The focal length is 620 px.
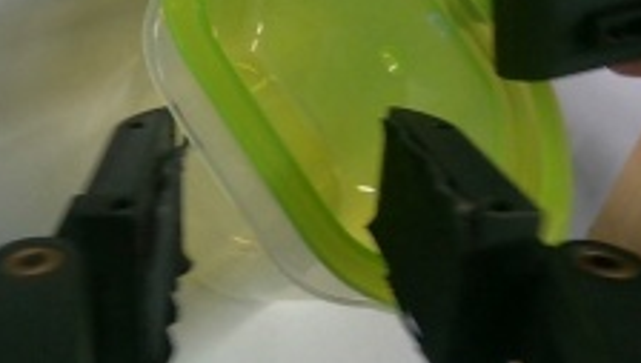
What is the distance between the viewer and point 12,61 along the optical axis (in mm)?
139

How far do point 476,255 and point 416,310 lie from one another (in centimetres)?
1.6

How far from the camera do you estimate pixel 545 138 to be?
143 mm

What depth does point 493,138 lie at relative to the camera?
14.3 centimetres

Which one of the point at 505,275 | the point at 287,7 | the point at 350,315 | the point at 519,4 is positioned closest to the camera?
the point at 505,275

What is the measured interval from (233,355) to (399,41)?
0.08 meters

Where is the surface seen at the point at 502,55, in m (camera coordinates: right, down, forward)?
(0.040, -0.029, 0.146)

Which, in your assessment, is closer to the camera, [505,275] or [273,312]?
[505,275]

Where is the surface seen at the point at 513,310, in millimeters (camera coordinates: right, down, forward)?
(22, 15, 79)

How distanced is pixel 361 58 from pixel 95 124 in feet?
0.22

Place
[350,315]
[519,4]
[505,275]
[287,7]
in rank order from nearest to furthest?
[505,275] < [287,7] < [519,4] < [350,315]

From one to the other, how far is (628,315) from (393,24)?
3.39 inches

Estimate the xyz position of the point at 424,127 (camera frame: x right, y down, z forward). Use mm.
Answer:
(15, -8, 94)

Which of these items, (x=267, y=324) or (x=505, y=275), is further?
(x=267, y=324)

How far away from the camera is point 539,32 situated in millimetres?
143

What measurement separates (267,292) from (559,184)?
0.233 ft

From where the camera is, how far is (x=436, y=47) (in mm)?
141

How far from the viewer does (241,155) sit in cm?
8.3

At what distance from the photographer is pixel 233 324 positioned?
15.2 cm

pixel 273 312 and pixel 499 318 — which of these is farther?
pixel 273 312

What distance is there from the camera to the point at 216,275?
0.497 ft

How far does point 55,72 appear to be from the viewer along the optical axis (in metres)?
0.14

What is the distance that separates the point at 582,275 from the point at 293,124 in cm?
5.5
